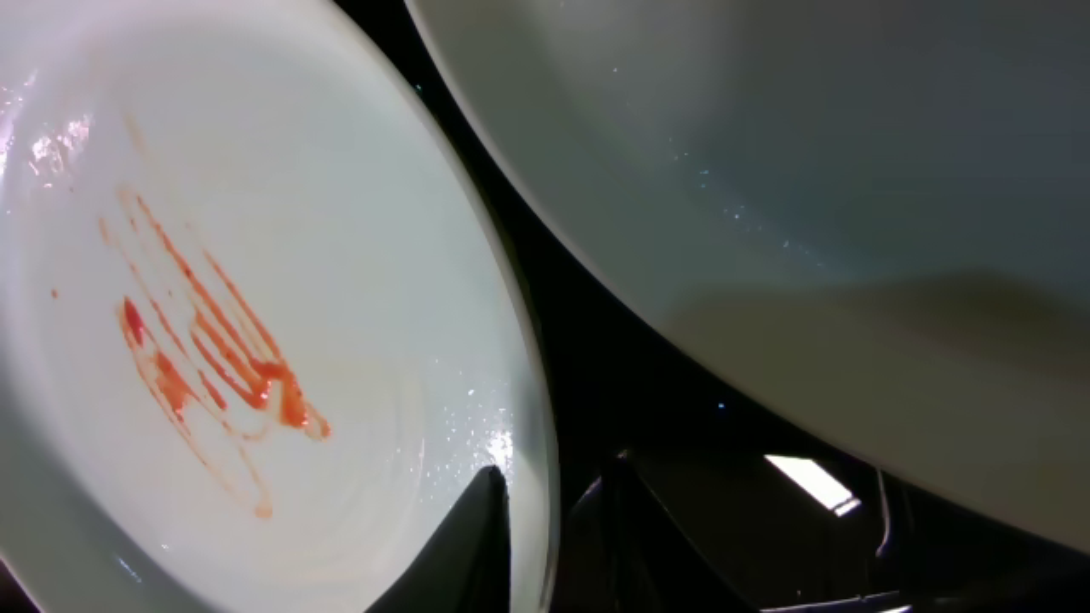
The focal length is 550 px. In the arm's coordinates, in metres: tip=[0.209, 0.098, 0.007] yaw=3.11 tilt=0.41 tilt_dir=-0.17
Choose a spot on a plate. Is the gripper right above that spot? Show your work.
Plate: at (223, 288)
Where the gripper would land: (548, 491)
Offset right in the picture ≈ -0.079 m
Offset up in the picture ≈ 0.027 m
Picture right, in the arm's axes = (cos(yaw), sin(yaw)) = (cos(3.11), sin(3.11)) = (-1.000, 0.032)
Picture up, in the arm's axes = (-sin(yaw), cos(yaw)) = (-0.032, -1.000)
Move = offset right × picture right + offset up × picture up = -0.079 × (-1.000, 0.032) + 0.027 × (-0.032, -1.000) = (0.078, -0.030) m
Target = tip + move = (0.209, 0.098) + (0.078, -0.030) = (0.287, 0.068) m
Length of the move = √(0.078² + (-0.030)²) = 0.084 m
Lined up (within 0.02 m)? 0.084 ≥ 0.02, so no
